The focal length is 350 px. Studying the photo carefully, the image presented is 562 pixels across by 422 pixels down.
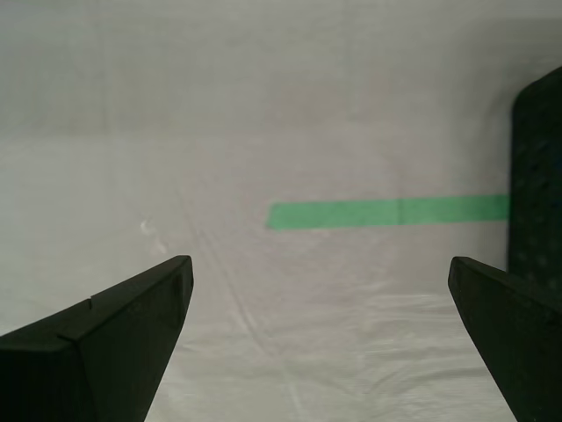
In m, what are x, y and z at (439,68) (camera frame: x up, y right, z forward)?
(0.105, 0.108, 0.246)

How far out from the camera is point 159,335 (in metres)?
0.085

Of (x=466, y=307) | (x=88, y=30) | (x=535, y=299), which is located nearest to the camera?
(x=535, y=299)

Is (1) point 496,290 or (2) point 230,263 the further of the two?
(2) point 230,263

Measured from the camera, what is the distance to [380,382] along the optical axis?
0.252 m

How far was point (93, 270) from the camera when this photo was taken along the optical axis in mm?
247

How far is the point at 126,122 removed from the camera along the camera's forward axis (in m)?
0.244

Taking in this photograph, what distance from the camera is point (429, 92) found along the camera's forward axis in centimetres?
24.6

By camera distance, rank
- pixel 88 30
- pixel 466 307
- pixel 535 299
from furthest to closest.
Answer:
1. pixel 88 30
2. pixel 466 307
3. pixel 535 299

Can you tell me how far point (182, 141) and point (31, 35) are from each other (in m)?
0.129

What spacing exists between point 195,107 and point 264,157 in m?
0.061

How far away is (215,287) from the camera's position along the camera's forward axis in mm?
248

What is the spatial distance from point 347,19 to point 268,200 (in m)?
0.140

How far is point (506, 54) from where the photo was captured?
0.246 meters

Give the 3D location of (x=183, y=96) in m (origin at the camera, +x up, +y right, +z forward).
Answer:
(0.084, -0.074, 0.243)

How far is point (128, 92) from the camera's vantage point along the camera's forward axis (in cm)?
24.3

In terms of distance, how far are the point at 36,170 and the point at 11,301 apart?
0.313 feet

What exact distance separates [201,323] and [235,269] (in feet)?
0.154

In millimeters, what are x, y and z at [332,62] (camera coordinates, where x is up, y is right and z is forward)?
(108, 31, 244)

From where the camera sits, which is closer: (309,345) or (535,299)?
(535,299)

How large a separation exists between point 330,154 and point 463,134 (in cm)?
9.8

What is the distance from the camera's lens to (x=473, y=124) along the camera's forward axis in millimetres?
248

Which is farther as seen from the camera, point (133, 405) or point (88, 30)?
point (88, 30)
